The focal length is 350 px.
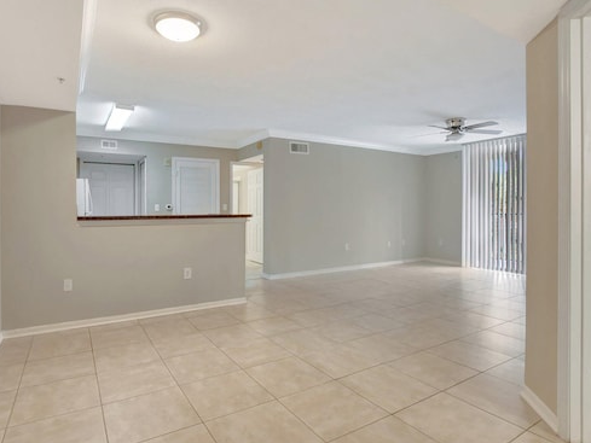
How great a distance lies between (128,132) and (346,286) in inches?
174

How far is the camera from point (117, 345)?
2858 mm

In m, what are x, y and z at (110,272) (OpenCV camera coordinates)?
(-1.92, 0.52, 3.44)

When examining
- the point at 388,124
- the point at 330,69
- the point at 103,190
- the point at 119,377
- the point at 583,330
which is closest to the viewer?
the point at 583,330

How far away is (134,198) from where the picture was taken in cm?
716

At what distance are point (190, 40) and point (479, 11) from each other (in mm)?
1914

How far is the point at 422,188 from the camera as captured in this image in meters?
8.23

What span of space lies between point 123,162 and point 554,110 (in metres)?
6.91

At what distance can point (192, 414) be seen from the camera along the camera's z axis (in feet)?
6.29

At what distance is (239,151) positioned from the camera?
681 cm

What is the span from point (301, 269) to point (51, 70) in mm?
4702

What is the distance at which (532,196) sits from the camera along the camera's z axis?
7.07 ft

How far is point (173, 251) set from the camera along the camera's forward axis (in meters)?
3.80

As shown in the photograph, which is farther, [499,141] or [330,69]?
[499,141]

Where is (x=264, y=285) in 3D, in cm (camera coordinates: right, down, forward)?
(-51, 99, 537)

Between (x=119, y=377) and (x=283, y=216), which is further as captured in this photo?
(x=283, y=216)

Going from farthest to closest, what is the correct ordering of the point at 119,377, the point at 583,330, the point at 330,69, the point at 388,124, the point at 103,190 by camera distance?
the point at 103,190, the point at 388,124, the point at 330,69, the point at 119,377, the point at 583,330

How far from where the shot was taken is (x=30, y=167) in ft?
10.0

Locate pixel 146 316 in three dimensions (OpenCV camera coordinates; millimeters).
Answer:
(-1611, 1027, 3619)

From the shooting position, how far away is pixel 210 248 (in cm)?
405

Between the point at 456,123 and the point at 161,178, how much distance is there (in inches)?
191

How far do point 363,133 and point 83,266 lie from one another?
486 centimetres
